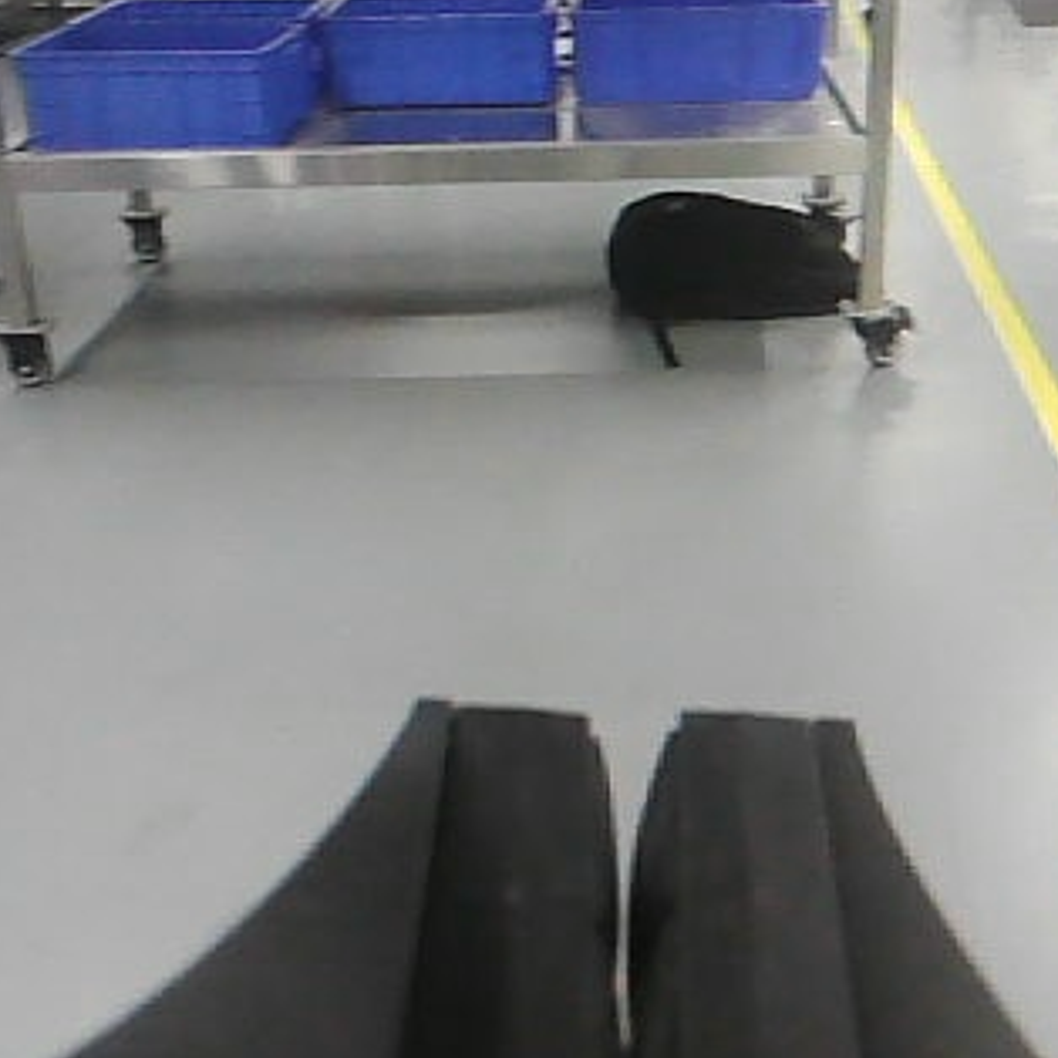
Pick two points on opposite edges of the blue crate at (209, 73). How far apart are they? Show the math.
True span ≈ 50.3 cm
Edge pixels: (22, 77), (321, 71)
Span in the image = √((321 − 22)² + (77 − 71)²) = 299 px
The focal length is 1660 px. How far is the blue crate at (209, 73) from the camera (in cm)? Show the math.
Depth = focal length × true span ÷ span in the image = 1660 × 50.3 ÷ 299 = 279.3 cm
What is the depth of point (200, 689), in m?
1.88
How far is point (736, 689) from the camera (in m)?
1.87
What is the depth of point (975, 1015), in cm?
8.9
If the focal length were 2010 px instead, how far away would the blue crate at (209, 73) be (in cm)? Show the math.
Depth = focal length × true span ÷ span in the image = 2010 × 50.3 ÷ 299 = 338.1 cm
